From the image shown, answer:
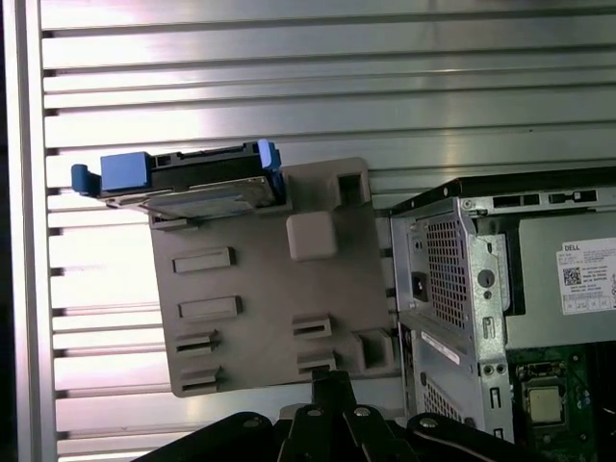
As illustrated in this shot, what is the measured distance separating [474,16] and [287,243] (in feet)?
1.000

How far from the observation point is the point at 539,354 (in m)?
0.361

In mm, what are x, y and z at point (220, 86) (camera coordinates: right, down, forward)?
(-88, -151, 383)

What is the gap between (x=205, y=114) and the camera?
381 millimetres

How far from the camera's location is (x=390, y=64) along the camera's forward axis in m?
0.388

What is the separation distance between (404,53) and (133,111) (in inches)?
11.10

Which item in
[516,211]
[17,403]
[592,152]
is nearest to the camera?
[516,211]

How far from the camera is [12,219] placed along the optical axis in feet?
1.213

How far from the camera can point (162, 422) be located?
0.368 metres

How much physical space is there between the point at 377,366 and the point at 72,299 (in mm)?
300

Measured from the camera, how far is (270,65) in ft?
1.262

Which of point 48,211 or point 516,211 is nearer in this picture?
point 516,211

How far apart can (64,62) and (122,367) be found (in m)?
0.311

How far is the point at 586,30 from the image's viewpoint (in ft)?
1.292

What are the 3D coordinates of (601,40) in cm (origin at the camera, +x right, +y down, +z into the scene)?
(30.5, -20.3, 39.4)

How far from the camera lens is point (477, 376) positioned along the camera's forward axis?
0.205 meters

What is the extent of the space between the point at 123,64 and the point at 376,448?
42.0cm

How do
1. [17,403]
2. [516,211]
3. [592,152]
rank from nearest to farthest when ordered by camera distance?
[516,211] < [17,403] < [592,152]

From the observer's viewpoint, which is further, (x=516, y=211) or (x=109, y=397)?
(x=109, y=397)

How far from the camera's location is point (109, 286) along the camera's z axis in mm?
373

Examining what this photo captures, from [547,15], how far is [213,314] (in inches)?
17.95

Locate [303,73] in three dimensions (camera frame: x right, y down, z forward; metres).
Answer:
(-0.005, -0.164, 0.385)
